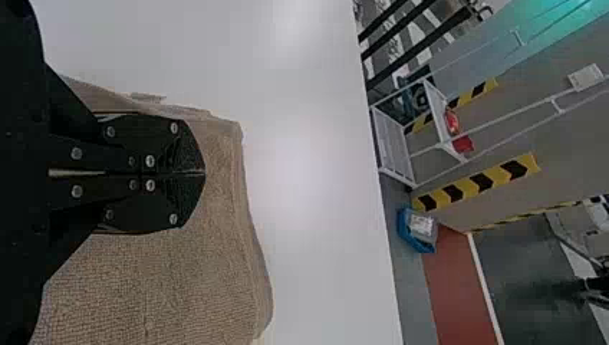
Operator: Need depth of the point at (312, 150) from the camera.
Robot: 42.0 cm
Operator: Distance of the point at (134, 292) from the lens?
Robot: 20.6 cm
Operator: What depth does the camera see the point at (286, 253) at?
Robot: 32.3 cm
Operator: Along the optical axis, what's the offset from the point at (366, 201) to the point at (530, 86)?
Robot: 145.8 cm
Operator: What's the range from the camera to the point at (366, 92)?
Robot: 252.9 cm
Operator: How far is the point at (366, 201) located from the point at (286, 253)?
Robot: 17.3 cm
